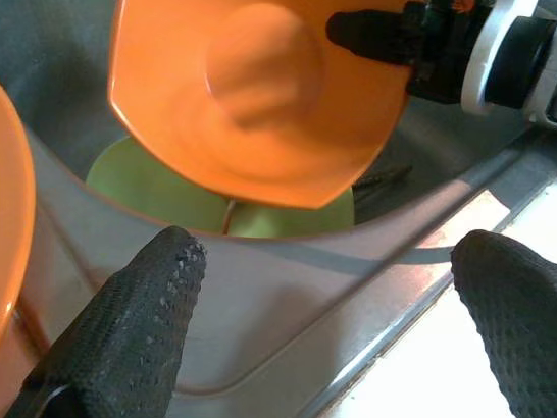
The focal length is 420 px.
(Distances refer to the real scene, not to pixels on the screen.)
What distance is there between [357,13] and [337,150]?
8.5 cm

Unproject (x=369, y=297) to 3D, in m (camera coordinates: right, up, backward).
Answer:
(0.032, -0.032, -0.145)

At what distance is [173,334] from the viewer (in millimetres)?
79

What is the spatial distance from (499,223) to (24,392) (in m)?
0.185

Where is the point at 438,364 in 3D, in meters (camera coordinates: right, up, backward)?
(0.054, -0.053, -0.136)

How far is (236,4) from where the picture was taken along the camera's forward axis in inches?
11.11

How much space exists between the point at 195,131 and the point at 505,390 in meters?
0.244

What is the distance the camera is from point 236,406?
0.376 ft

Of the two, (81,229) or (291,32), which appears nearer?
(81,229)

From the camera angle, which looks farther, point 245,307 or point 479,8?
point 479,8

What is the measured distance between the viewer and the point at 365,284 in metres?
0.148

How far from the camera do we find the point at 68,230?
150 mm

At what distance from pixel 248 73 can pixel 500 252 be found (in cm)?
24.3

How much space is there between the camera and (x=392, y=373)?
0.433 feet

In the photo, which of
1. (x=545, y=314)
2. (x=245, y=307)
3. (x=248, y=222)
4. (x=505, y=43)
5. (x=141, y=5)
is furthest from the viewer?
(x=248, y=222)

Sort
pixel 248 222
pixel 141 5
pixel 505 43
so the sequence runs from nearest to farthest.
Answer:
pixel 505 43
pixel 141 5
pixel 248 222

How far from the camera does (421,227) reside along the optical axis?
0.174 metres

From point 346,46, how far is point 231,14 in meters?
0.083

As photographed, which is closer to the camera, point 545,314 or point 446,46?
point 545,314

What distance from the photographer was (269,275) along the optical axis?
149 millimetres

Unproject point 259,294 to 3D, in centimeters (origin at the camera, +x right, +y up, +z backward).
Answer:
(-0.7, -3.0, -14.2)

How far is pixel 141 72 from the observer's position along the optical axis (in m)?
0.262

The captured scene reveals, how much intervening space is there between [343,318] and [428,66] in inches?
6.49
